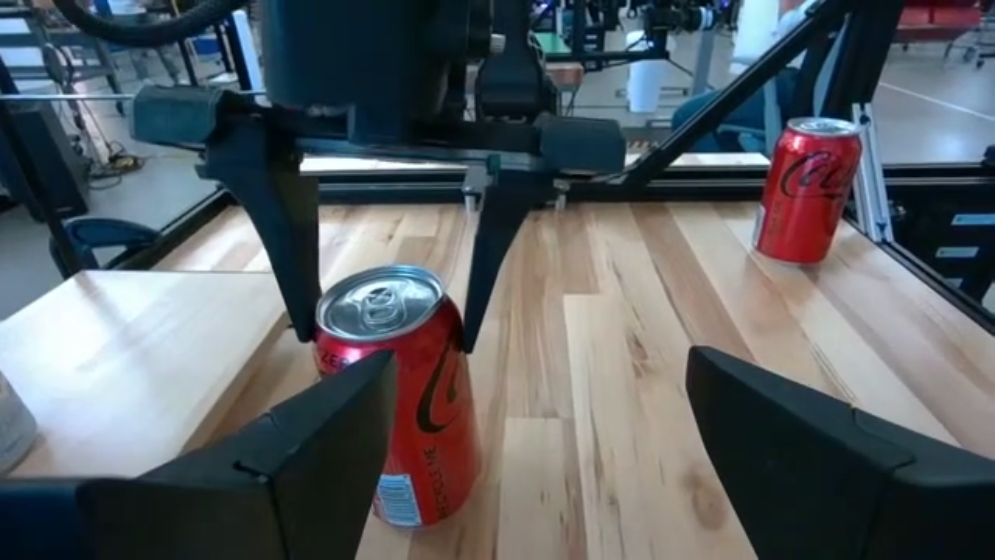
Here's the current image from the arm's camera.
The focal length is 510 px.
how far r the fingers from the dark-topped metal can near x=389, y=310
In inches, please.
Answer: 4.4
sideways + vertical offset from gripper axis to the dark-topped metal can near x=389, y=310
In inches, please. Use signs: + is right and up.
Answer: -2.2, -1.0
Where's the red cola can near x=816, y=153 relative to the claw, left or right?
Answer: right
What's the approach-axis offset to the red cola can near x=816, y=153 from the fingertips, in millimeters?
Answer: 331
